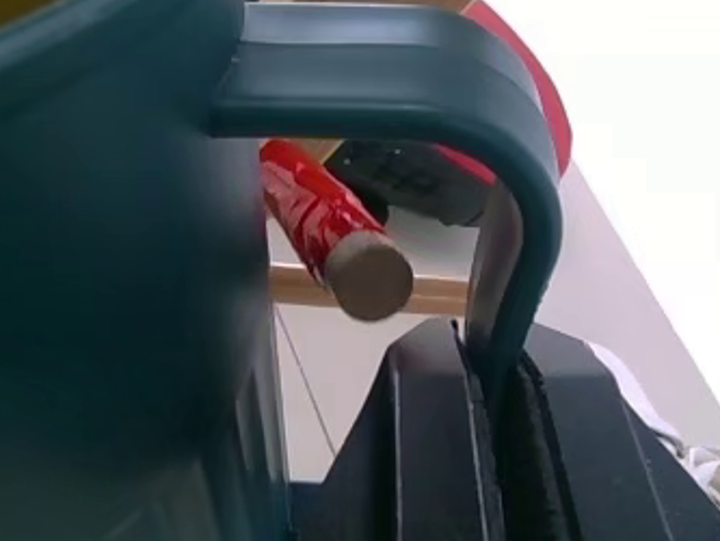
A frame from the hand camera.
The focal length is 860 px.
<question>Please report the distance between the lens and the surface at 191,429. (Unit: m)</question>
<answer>Maybe 0.078 m.</answer>
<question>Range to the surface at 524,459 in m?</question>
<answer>Roughly 0.070 m from the viewpoint.</answer>
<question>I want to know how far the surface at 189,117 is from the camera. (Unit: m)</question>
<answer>Roughly 0.065 m from the viewpoint.</answer>
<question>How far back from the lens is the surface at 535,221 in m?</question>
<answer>0.068 m.</answer>
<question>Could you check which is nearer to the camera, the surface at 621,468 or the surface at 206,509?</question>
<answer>The surface at 621,468 is nearer the lens.</answer>
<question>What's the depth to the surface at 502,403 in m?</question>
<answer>Estimated at 0.078 m.</answer>
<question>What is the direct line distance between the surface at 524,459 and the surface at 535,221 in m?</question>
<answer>~0.020 m</answer>
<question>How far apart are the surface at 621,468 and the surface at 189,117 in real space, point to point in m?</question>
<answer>0.043 m or so.</answer>
